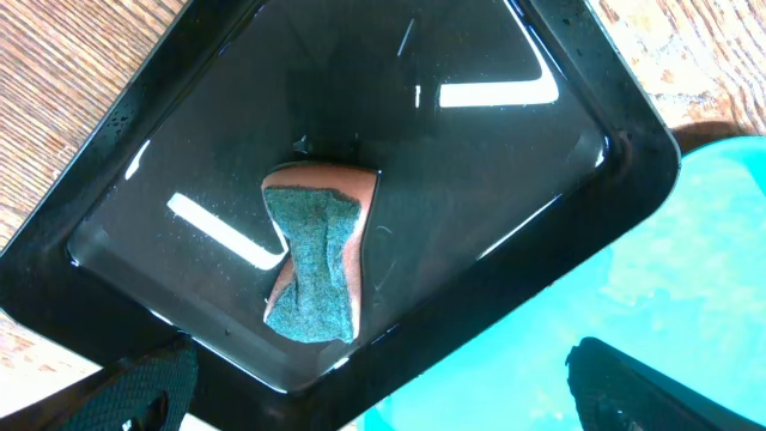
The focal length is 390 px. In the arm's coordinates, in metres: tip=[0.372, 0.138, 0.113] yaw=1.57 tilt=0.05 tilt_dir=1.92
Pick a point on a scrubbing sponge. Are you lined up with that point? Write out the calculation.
Scrubbing sponge: at (314, 259)
Going straight down, the gripper lands at: (373, 200)
Gap right in the picture ≈ -0.028 m
Gap up in the picture ≈ -0.026 m
Picture right, in the arm's axes = (cos(yaw), sin(yaw)) = (cos(1.57), sin(1.57)) = (0.001, 1.000)
Picture up, in the arm's axes = (-sin(yaw), cos(yaw)) = (-1.000, 0.001)
Move = gap right · picture right + gap up · picture up = -0.028 · (0.001, 1.000) + (-0.026) · (-1.000, 0.001) = (0.026, -0.028) m
New position = tip + move = (0.372, 0.138) + (0.026, -0.028) = (0.398, 0.110) m
Length of the move = √(0.026² + (-0.028)²) = 0.038 m
Lined up (within 0.02 m)? 0.038 ≥ 0.02, so no
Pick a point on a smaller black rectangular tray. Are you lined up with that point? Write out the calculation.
Smaller black rectangular tray: at (143, 228)
Going straight down, the gripper lands at: (373, 200)
Gap right in the picture ≈ -0.123 m
Gap up in the picture ≈ -0.023 m
Picture right, in the arm's axes = (cos(yaw), sin(yaw)) = (cos(1.57), sin(1.57)) = (0.001, 1.000)
Picture up, in the arm's axes = (-sin(yaw), cos(yaw)) = (-1.000, 0.001)
Move = gap right · picture right + gap up · picture up = -0.123 · (0.001, 1.000) + (-0.023) · (-1.000, 0.001) = (0.023, -0.123) m
New position = tip + move = (0.372, 0.138) + (0.023, -0.123) = (0.395, 0.015) m
Length of the move = √(0.023² + (-0.123)²) = 0.125 m
Lined up (within 0.02 m)? 0.125 ≥ 0.02, so no
